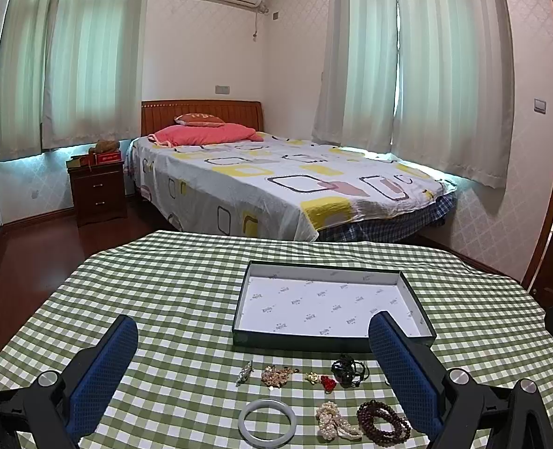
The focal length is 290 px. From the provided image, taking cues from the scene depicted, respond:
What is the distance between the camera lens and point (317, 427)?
28.4 cm

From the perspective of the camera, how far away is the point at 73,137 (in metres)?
1.863

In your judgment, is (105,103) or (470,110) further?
(105,103)

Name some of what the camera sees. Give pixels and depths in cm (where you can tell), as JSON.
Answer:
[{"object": "shallow box", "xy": [413, 298], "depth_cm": 50.6}, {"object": "checked tablecloth", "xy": [175, 289], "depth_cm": 52.8}, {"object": "pale bangle", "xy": [267, 423]}]

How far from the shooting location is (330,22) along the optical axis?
197.7cm

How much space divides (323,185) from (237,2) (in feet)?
8.822

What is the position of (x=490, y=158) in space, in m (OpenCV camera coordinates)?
(1.348, -0.423, 1.397)

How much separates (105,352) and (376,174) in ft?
5.138

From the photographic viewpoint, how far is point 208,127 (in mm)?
2311

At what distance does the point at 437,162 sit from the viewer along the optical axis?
168.6 centimetres

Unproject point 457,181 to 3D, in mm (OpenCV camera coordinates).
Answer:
(1258, -309, 1687)

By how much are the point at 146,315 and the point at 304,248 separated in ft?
1.478

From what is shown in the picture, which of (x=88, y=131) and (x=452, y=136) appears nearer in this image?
(x=452, y=136)

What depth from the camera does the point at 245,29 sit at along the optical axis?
2.657 meters

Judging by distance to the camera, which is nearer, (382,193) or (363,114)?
(382,193)

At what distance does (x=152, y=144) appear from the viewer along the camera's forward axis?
2.084 m

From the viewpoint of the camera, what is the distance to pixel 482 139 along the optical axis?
141.1 centimetres

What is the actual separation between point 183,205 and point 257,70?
7.372 ft
